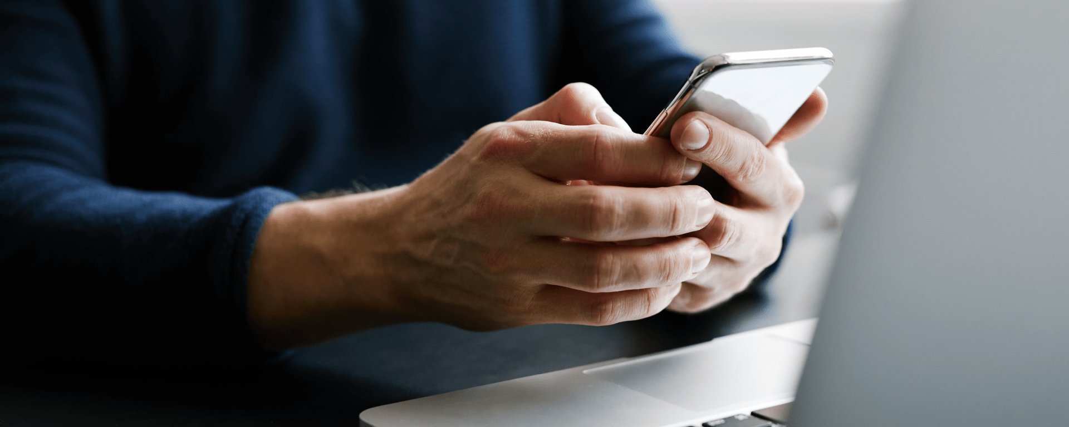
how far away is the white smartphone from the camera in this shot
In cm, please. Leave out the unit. 36.7
